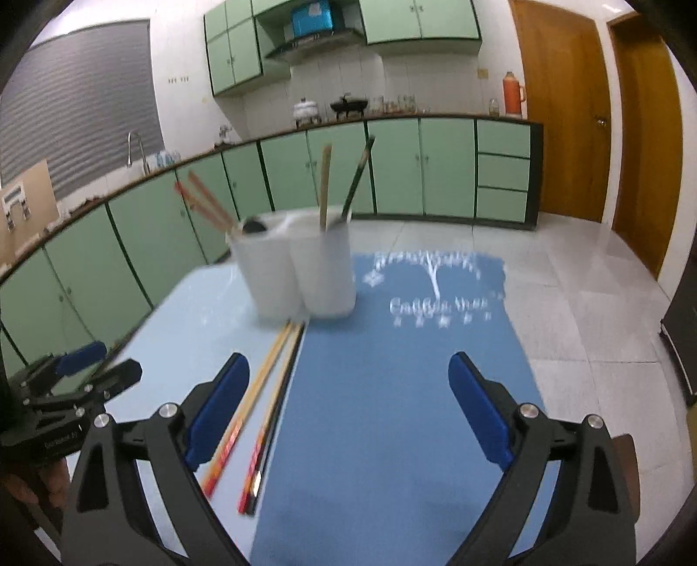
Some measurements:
Q: Say the depth of the point at (465, 429). Give it in inches. Leave out the unit.
A: 7.6
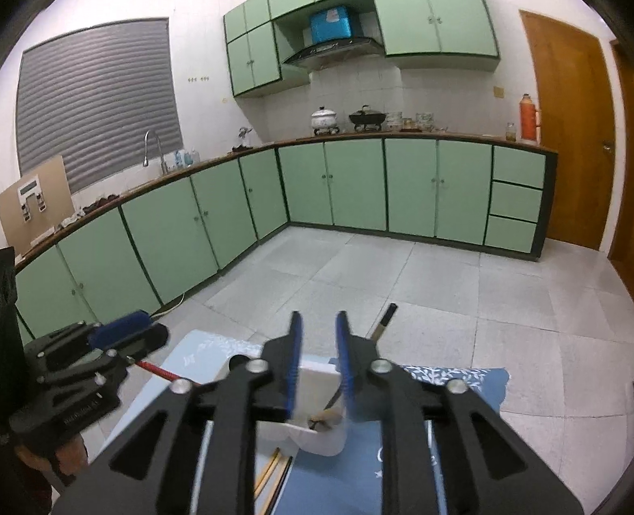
Q: Say the depth of the point at (382, 78). Give it in inches. Leave out the unit.
A: 66.0
